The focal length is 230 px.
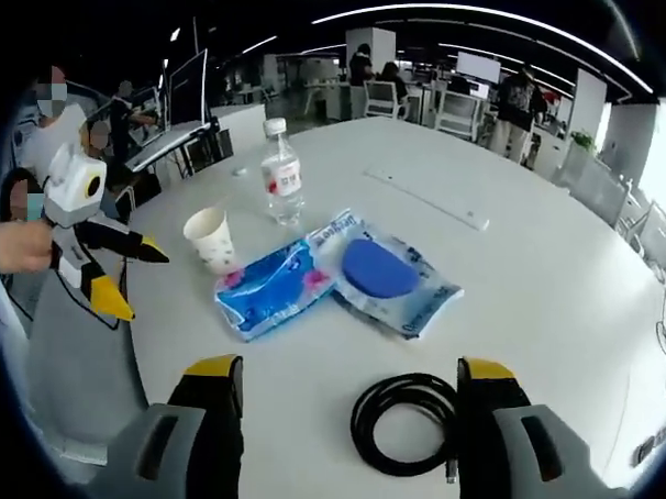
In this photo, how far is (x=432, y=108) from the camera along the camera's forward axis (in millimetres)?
2830

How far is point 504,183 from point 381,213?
43.4 centimetres

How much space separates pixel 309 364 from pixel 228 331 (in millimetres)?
109

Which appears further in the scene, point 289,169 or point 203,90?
point 203,90

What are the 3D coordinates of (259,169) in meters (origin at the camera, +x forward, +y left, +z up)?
(0.576, 0.197, 0.214)

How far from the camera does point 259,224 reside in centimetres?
39.6

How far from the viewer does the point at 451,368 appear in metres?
0.200

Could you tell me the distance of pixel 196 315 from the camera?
0.867ft

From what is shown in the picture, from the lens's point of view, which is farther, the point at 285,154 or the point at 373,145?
the point at 373,145

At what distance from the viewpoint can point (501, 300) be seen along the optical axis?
25.2 centimetres

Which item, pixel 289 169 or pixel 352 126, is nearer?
pixel 289 169

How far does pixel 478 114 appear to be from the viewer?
6.254 feet

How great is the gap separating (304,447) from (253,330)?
0.139 meters

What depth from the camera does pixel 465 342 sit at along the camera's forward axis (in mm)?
220

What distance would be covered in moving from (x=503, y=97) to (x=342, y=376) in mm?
2791

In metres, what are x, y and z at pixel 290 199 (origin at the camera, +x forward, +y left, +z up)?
(0.355, 0.066, 0.079)

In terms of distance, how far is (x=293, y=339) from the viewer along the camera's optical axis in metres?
0.241

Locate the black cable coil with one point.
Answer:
[407, 421]
